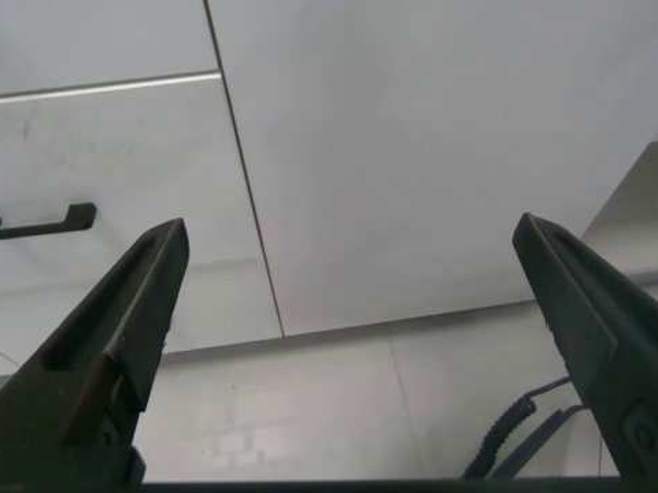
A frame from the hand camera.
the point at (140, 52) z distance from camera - 284 mm
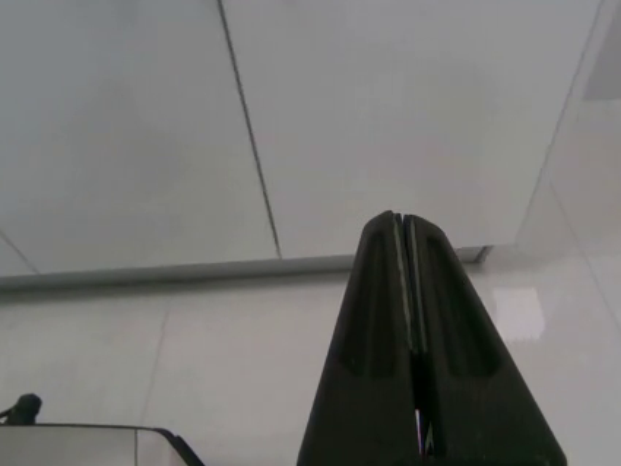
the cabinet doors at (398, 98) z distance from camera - 575 mm
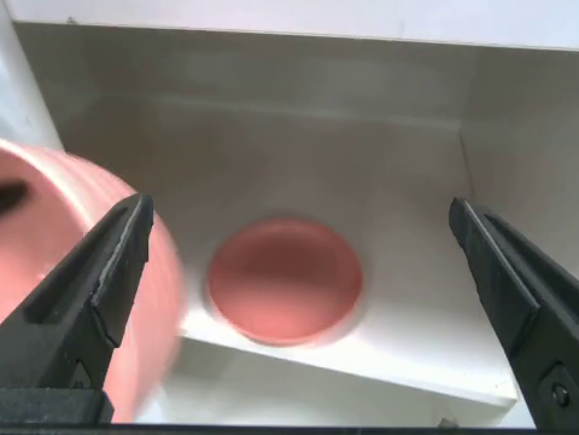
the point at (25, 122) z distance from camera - 244 mm
